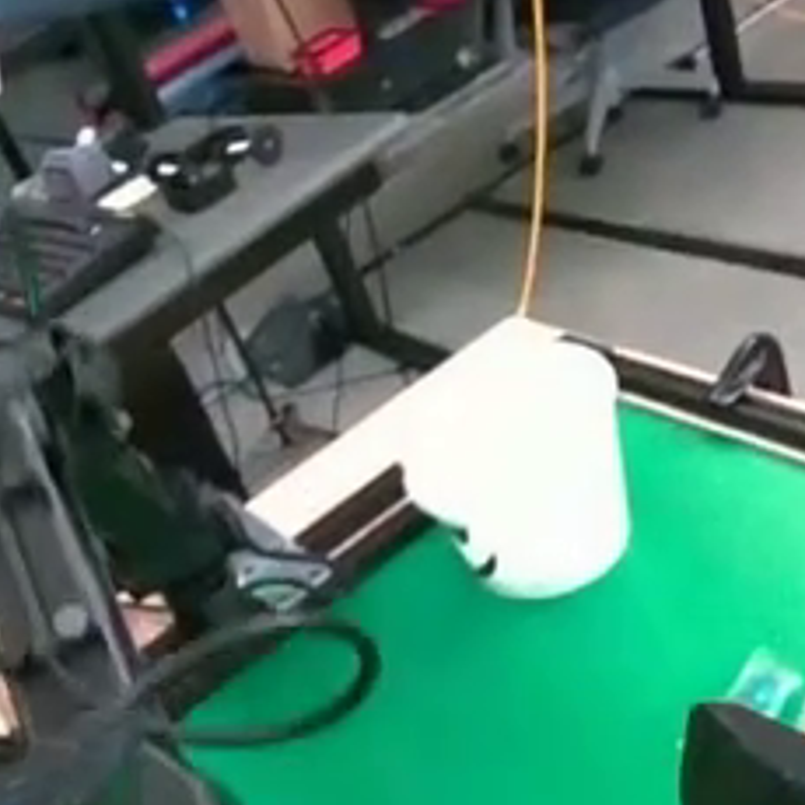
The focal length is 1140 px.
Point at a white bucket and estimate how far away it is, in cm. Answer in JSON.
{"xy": [509, 463], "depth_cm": 70.9}
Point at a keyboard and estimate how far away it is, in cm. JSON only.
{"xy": [68, 243], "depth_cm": 119.2}
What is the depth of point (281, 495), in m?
0.989
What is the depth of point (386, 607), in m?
0.821
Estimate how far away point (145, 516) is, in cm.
65.8
